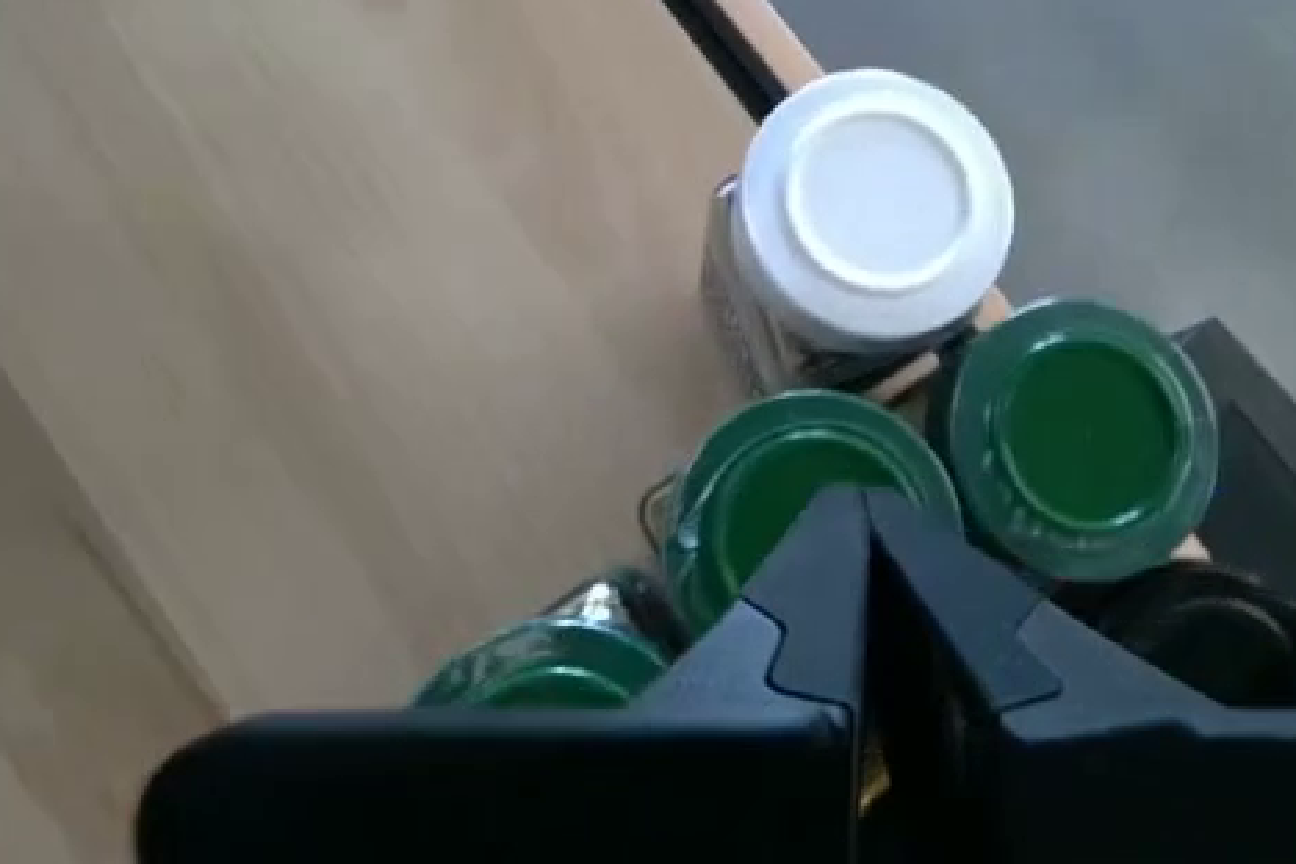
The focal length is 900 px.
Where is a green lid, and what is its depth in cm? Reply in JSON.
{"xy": [1078, 419], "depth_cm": 13.9}
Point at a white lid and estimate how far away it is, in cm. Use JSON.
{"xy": [876, 189], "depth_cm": 14.1}
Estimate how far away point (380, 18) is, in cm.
24.9
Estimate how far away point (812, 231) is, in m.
0.139
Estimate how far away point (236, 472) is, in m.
0.222
